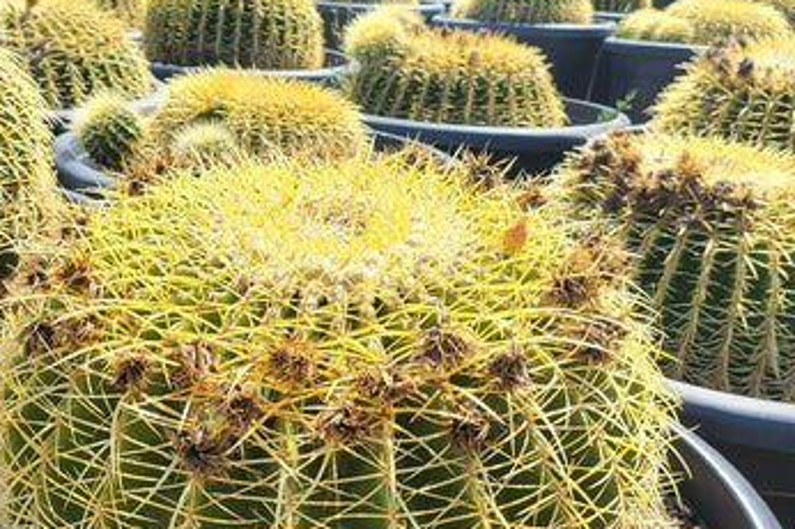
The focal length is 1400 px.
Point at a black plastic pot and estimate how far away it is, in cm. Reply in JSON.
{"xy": [508, 136], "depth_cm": 308.2}
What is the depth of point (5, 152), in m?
2.165
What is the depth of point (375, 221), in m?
1.534
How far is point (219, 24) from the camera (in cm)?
352.1
